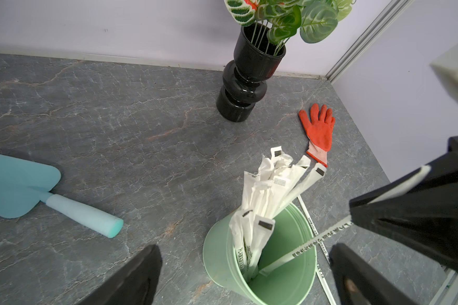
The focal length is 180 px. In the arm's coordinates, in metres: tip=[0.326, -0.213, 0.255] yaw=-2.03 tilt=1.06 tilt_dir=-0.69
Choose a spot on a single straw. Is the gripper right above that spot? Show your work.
Single straw: at (312, 242)
Spot straight below the gripper: (186, 264)
Offset right in the picture ≈ 0.088 m
Offset up in the picture ≈ 0.013 m
Picture right, in the arm's axes = (cos(yaw), sin(yaw)) = (cos(-2.03), sin(-2.03)) = (-0.443, -0.896)
Picture up, in the arm's axes = (-sin(yaw), cos(yaw)) = (0.896, -0.443)
Move = offset right × picture right + offset up × picture up = 0.088 × (-0.443, -0.896) + 0.013 × (0.896, -0.443) = (-0.027, -0.085) m
New position = tip + move = (0.326, -0.213) + (-0.027, -0.085) = (0.299, -0.298) m
Distance to move = √((-0.027)² + (-0.085)²) = 0.089 m
Lined up (within 0.02 m)? 0.089 ≥ 0.02, so no
